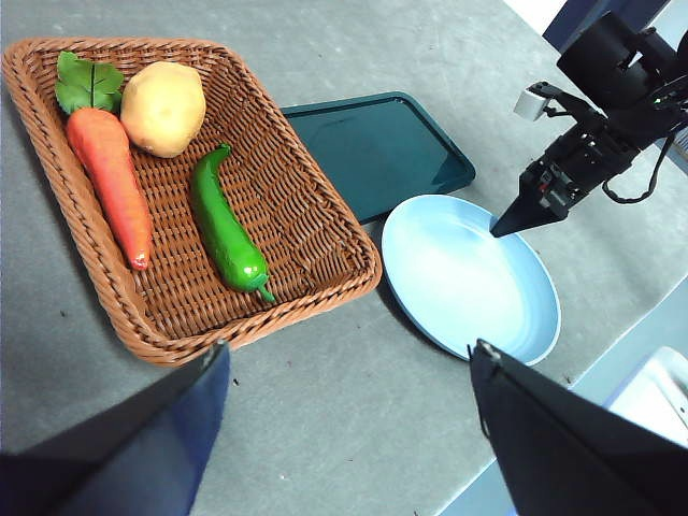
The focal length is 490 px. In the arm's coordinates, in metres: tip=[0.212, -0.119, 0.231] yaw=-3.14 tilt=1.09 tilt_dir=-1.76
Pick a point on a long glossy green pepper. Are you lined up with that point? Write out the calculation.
Long glossy green pepper: pixel (240, 260)
Where the gripper would land if lowered vertically: below the picture
Gap right in the picture ≈ -0.025 m
Gap up in the picture ≈ 0.163 m
Picture right, in the arm's axes = (cos(yaw), sin(yaw)) = (cos(-3.14), sin(-3.14)) = (-1.000, -0.002)
Picture up, in the arm's axes = (-sin(yaw), cos(yaw)) = (0.002, -1.000)
Move = gap right × picture right + gap up × picture up = -0.025 × (-1.000, -0.002) + 0.163 × (0.002, -1.000) = (0.025, -0.163) m
New position = tip + move = (0.212, -0.119) + (0.025, -0.163) = (0.237, -0.282) m
Length of the move = √(0.025² + (-0.163)²) = 0.165 m
Lined up (within 0.02 m)? 0.165 ≥ 0.02, so no
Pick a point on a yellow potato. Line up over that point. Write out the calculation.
Yellow potato: pixel (163, 101)
Where the gripper would land if lowered vertically: below the picture
Gap right in the picture ≈ -0.106 m
Gap up in the picture ≈ 0.276 m
Picture right, in the arm's axes = (cos(yaw), sin(yaw)) = (cos(-3.14), sin(-3.14)) = (-1.000, -0.002)
Picture up, in the arm's axes = (-sin(yaw), cos(yaw)) = (0.002, -1.000)
Move = gap right × picture right + gap up × picture up = -0.106 × (-1.000, -0.002) + 0.276 × (0.002, -1.000) = (0.107, -0.276) m
New position = tip + move = (0.212, -0.119) + (0.107, -0.276) = (0.319, -0.395) m
Length of the move = √(0.107² + (-0.276)²) = 0.296 m
Lined up to begin with (within 0.02 m)? 0.296 ≥ 0.02, so no
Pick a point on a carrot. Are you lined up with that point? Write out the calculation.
Carrot: pixel (97, 134)
Where the gripper would land if lowered vertically: below the picture
Gap right in the picture ≈ -0.144 m
Gap up in the picture ≈ 0.239 m
Picture right, in the arm's axes = (cos(yaw), sin(yaw)) = (cos(-3.14), sin(-3.14)) = (-1.000, -0.002)
Picture up, in the arm's axes = (-sin(yaw), cos(yaw)) = (0.002, -1.000)
Move = gap right × picture right + gap up × picture up = -0.144 × (-1.000, -0.002) + 0.239 × (0.002, -1.000) = (0.144, -0.239) m
New position = tip + move = (0.212, -0.119) + (0.144, -0.239) = (0.356, -0.358) m
Length of the move = √(0.144² + (-0.239)²) = 0.279 m
Lined up (within 0.02 m)? 0.279 ≥ 0.02, so no
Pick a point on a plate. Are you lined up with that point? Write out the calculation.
Plate: pixel (469, 285)
Where the gripper would land if lowered vertically: below the picture
Gap right in the picture ≈ 0.206 m
Gap up in the picture ≈ 0.235 m
Picture right, in the arm's axes = (cos(yaw), sin(yaw)) = (cos(-3.14), sin(-3.14)) = (-1.000, -0.002)
Picture up, in the arm's axes = (-sin(yaw), cos(yaw)) = (0.002, -1.000)
Move = gap right × picture right + gap up × picture up = 0.206 × (-1.000, -0.002) + 0.235 × (0.002, -1.000) = (-0.206, -0.235) m
New position = tip + move = (0.212, -0.119) + (-0.206, -0.235) = (0.006, -0.354) m
Length of the move = √((-0.206)² + (-0.235)²) = 0.313 m
Lined up (within 0.02 m)? 0.313 ≥ 0.02, so no
